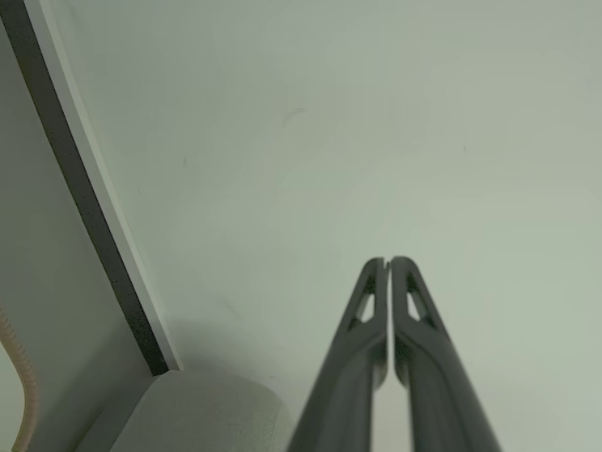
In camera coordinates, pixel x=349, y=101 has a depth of 54.6 centimetres.
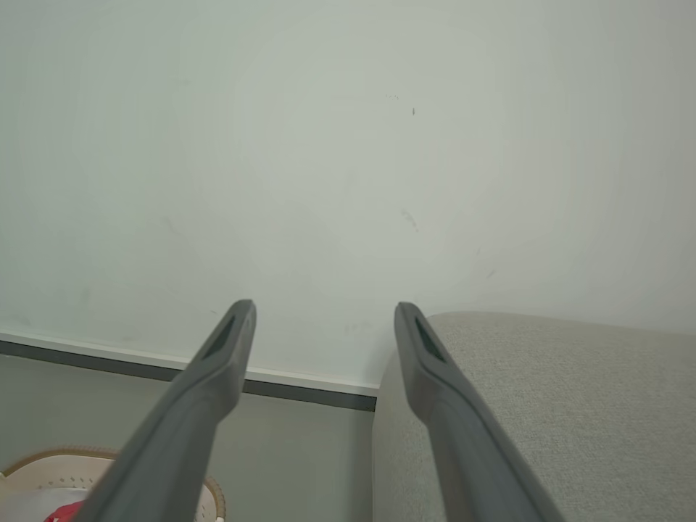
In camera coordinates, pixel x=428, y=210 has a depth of 60.5 centimetres.
